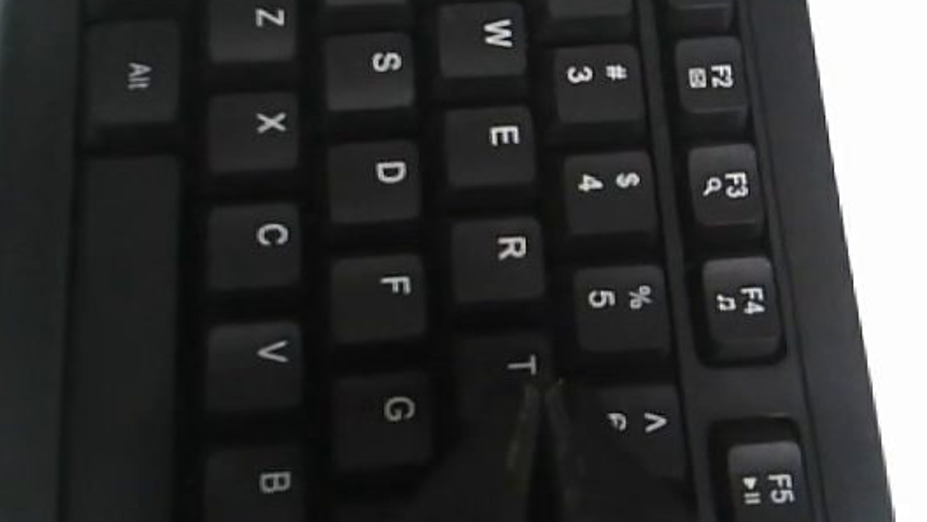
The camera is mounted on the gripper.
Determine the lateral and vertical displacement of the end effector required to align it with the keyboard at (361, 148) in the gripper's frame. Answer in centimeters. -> Move 2.8 cm left and 4.0 cm up.
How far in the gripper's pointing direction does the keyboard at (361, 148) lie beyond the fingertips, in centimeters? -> Something like 3.5 cm.
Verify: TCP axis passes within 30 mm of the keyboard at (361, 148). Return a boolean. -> false
